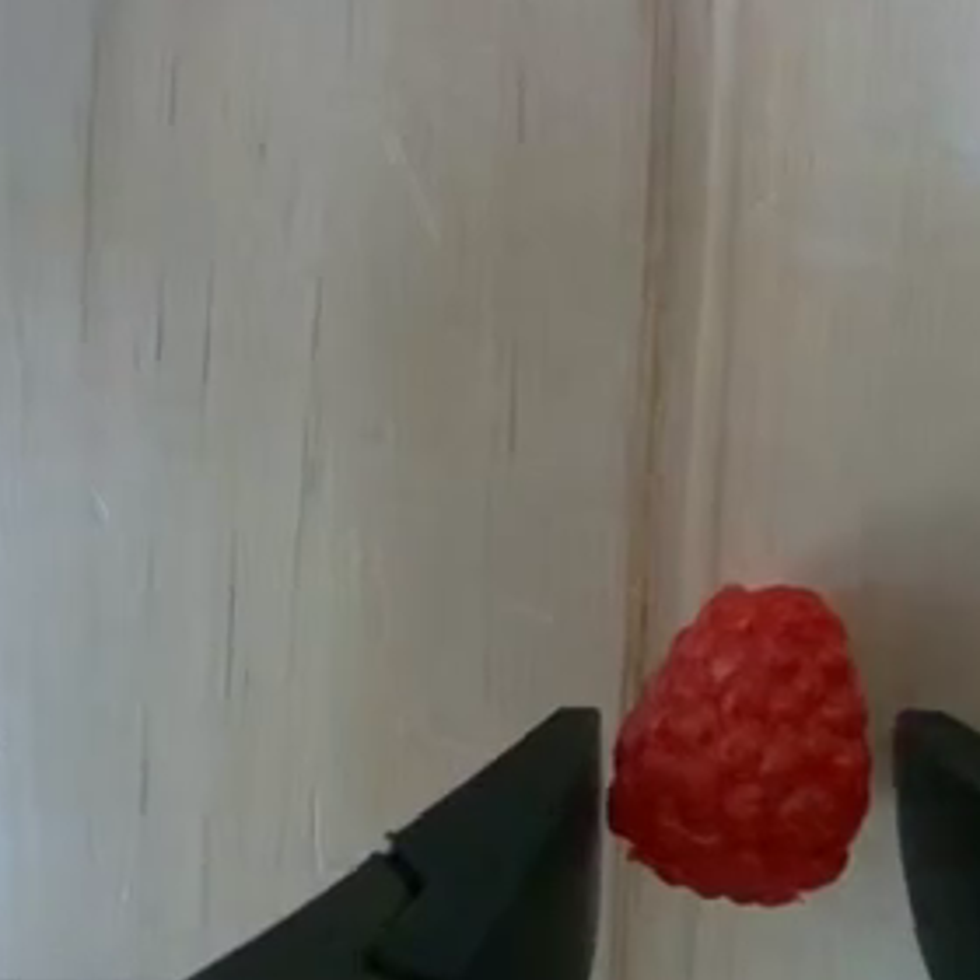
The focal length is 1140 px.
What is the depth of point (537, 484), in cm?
11.3
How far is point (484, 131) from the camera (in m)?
0.11
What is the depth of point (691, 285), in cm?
10.7
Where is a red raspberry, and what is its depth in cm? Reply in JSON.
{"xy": [740, 747], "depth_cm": 9.6}
